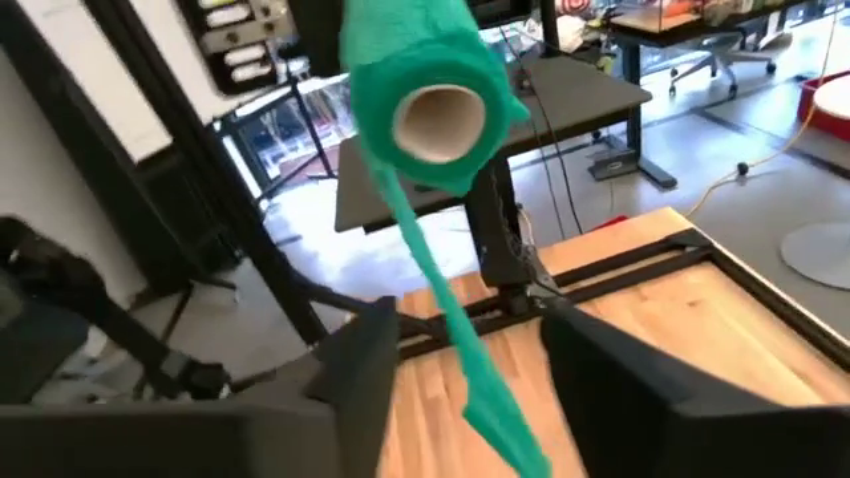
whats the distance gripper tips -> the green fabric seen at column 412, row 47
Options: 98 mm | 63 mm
63 mm
